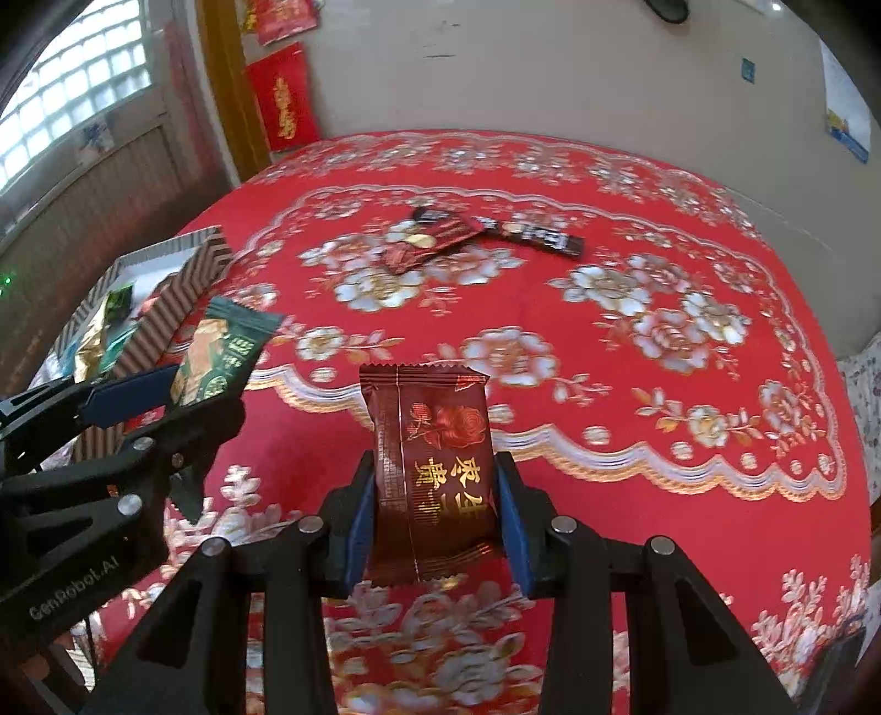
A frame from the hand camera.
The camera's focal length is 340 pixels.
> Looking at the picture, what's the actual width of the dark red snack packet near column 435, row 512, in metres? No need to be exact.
~0.04 m.
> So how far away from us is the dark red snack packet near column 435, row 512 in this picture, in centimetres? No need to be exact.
~10 cm.
